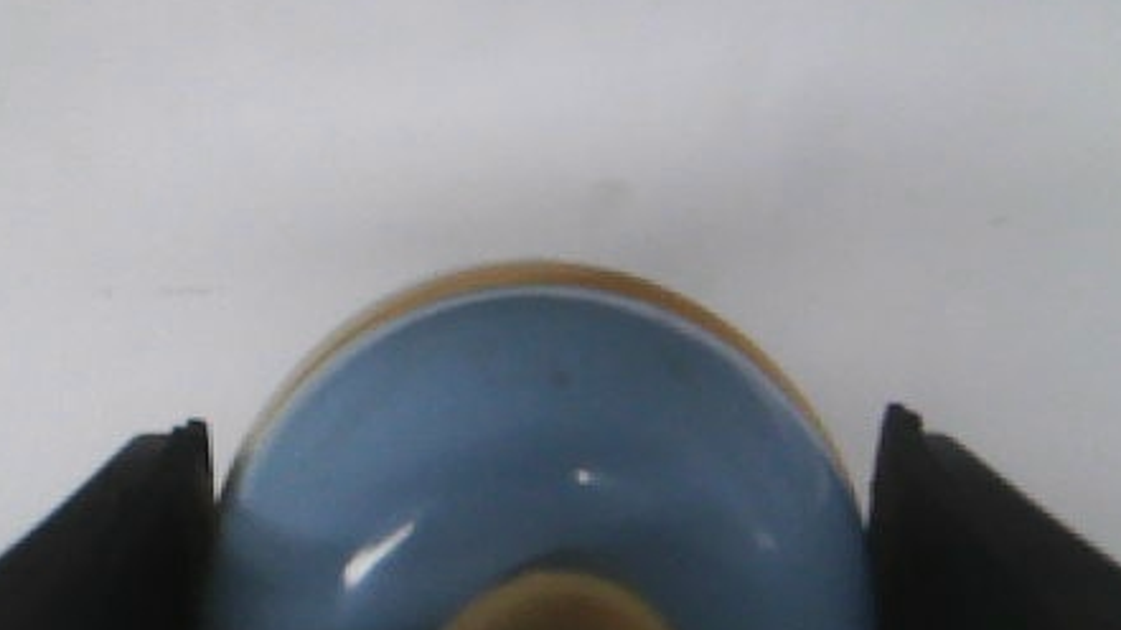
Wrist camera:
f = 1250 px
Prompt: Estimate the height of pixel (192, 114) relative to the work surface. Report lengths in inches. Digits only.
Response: 0.0

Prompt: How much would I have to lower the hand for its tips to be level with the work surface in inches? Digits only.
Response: 4.3

